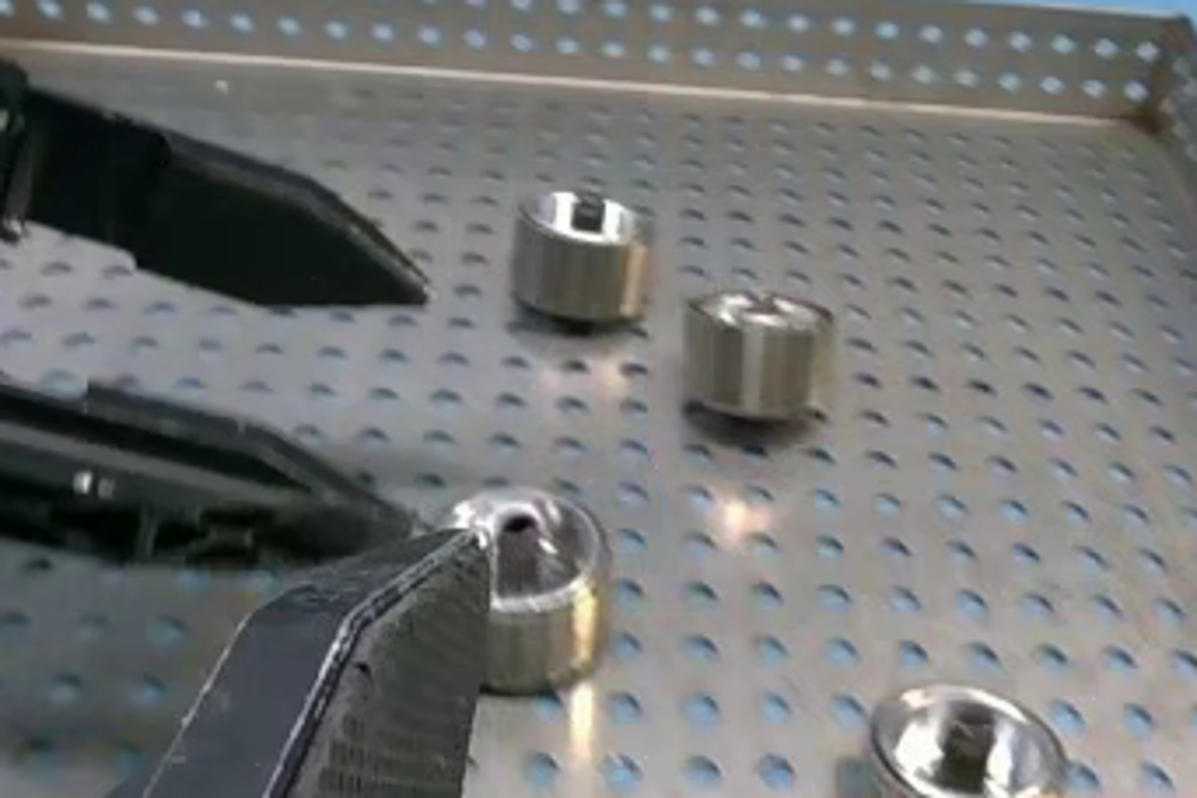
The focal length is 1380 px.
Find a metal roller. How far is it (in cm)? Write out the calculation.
Pixel: (754, 348)
Opposite edges: (684, 357), (831, 357)
Size in pixels = 831 - 684 = 147 px
True size ≈ 3.4 cm
Distance = focal length × true size / size in pixels = 1380 × 3.4 / 147 = 31.9 cm
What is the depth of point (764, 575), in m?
0.292
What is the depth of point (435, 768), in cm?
8.8
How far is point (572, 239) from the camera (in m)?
0.341
